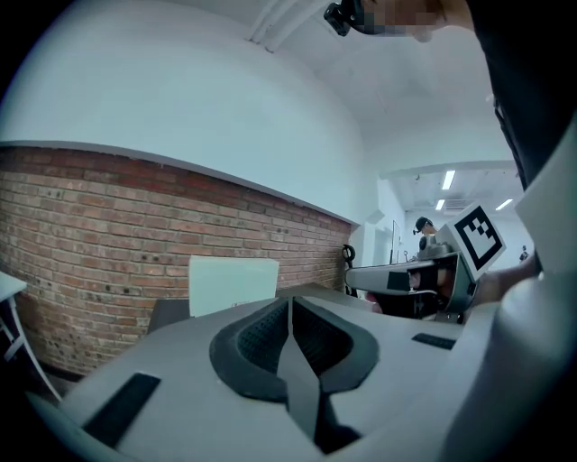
Query: Figure out whether point <307, 179> or point <213, 117> is nearer the camera.
Result: point <213, 117>
Query: Depth of point <313, 155> from the viewer?
Result: 1012 millimetres
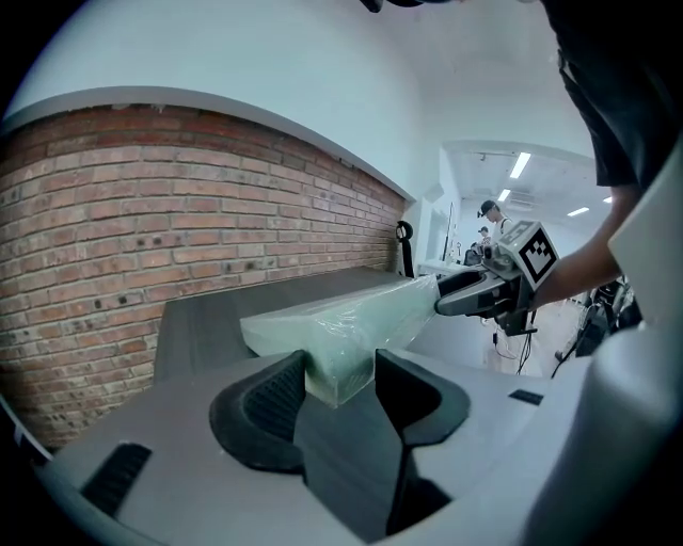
Query: Figure out whether point <290, 212> or point <257, 227> is nearer the camera.
Result: point <257, 227>
Query: Depth of point <459, 237> from the viewer?
Result: 4906 millimetres
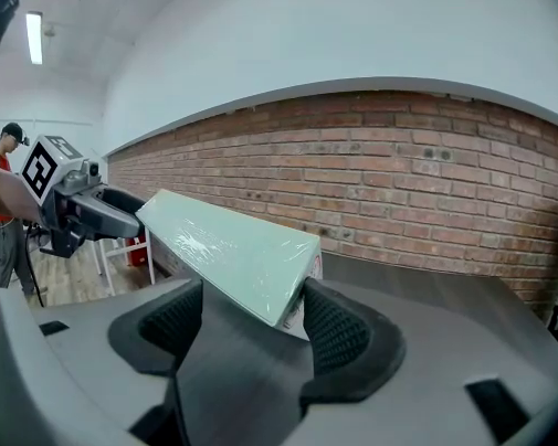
Query: Figure out whether point <390, 206> or point <106, 142> is nearer the camera.
Result: point <390, 206>
Query: Depth of point <224, 124> from the viewer?
Result: 830 millimetres
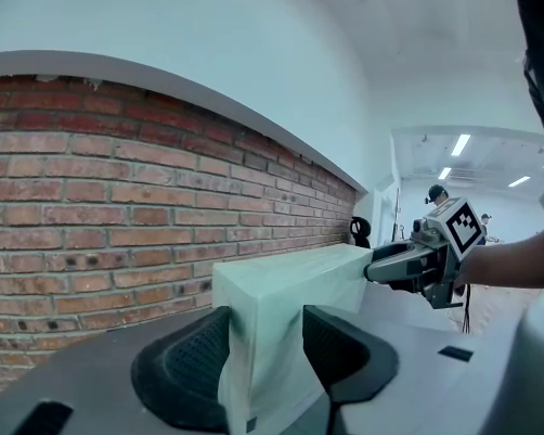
Query: Figure out whether point <406, 222> or point <327, 163> is nearer the camera.
Result: point <327, 163>
Query: Depth of point <235, 182> from the viewer?
Result: 591 millimetres
